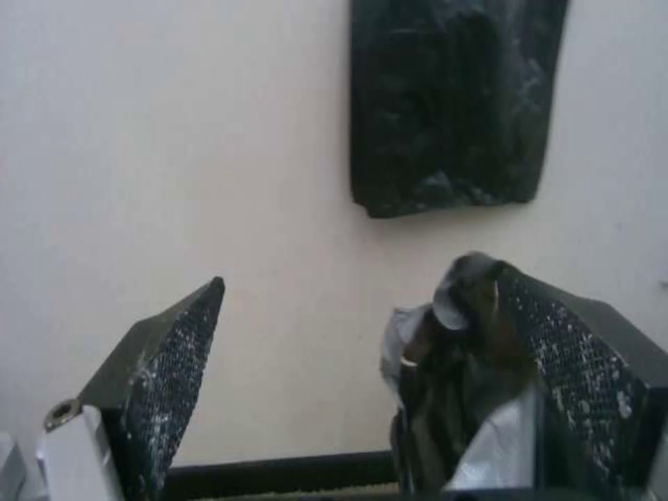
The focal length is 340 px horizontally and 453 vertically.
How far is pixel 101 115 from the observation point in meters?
0.434

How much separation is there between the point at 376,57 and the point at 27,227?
1.654ft

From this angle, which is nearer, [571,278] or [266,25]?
[266,25]

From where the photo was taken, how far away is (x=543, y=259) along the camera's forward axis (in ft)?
1.847

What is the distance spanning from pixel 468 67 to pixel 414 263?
226 mm

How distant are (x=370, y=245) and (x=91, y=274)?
1.361 ft

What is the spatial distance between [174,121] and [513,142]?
0.466 meters

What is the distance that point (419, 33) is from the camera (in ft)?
1.360

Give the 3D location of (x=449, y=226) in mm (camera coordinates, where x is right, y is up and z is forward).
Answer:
(183, 31, 533)

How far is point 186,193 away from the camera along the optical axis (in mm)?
474

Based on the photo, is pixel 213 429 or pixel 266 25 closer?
pixel 266 25

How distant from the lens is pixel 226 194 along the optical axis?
1.577ft

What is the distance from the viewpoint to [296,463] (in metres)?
0.627

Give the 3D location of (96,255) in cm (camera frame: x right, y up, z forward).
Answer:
(-34.2, -0.3, 48.6)

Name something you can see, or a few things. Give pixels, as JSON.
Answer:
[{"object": "bag", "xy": [451, 375]}]

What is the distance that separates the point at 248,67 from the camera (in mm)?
432

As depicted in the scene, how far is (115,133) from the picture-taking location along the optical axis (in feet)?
1.449
